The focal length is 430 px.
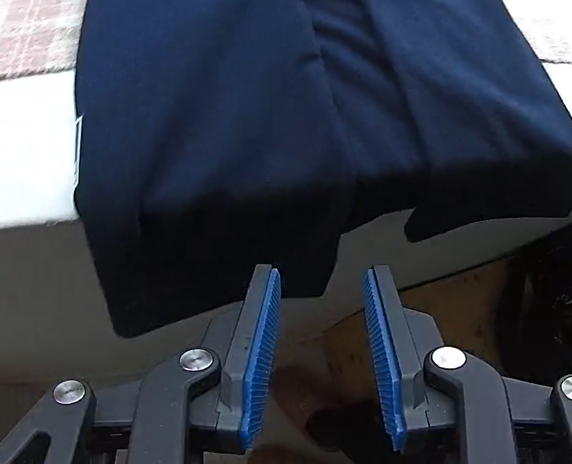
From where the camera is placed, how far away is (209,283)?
0.18 metres

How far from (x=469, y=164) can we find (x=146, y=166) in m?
0.15

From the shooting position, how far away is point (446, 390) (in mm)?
74

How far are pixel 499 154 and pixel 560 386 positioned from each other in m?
0.16

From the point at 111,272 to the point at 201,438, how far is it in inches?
4.14

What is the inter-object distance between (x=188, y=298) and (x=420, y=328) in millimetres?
118

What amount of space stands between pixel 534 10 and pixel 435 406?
0.35m

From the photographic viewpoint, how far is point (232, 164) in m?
0.17

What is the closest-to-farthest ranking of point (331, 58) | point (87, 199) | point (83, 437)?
point (83, 437), point (87, 199), point (331, 58)

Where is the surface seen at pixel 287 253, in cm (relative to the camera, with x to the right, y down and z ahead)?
(0.0, 0.9, 18.5)

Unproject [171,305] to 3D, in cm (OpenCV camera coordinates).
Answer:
(-5.0, 3.3, 18.2)

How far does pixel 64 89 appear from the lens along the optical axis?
175 millimetres

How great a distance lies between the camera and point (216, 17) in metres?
0.19

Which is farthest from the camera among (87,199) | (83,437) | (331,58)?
(331,58)

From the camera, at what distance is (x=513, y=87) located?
0.22 m

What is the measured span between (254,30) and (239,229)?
99mm

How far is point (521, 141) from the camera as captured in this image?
0.679 feet

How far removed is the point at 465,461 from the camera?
2.17 inches

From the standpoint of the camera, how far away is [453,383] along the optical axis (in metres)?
0.07

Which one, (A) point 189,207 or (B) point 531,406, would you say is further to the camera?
(A) point 189,207

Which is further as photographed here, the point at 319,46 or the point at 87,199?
the point at 319,46

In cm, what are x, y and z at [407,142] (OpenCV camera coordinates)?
(5.7, -4.2, 19.3)

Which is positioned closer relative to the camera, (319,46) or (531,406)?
(531,406)
